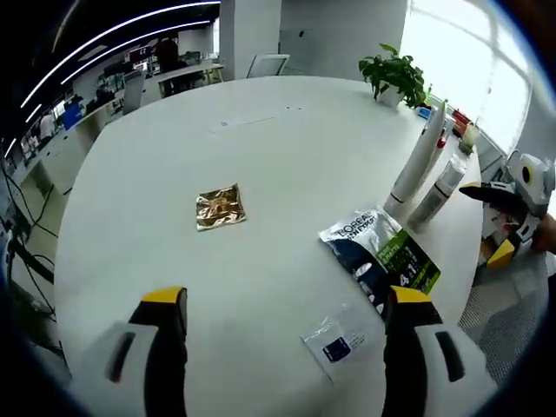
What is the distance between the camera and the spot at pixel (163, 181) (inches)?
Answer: The spot at pixel (163, 181) appears at a camera distance of 10.5 inches.
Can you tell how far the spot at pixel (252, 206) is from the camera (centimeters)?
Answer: The estimated depth of the spot at pixel (252, 206) from the camera is 24.1 centimeters.
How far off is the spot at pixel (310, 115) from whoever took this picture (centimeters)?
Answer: The spot at pixel (310, 115) is at a depth of 46.2 centimeters.
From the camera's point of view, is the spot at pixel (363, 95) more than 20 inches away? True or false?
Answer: True.
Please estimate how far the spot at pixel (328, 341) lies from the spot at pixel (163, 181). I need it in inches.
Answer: A string stretched from the spot at pixel (328, 341) to the spot at pixel (163, 181) would measure 13.0 inches.
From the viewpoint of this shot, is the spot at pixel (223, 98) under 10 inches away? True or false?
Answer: False.
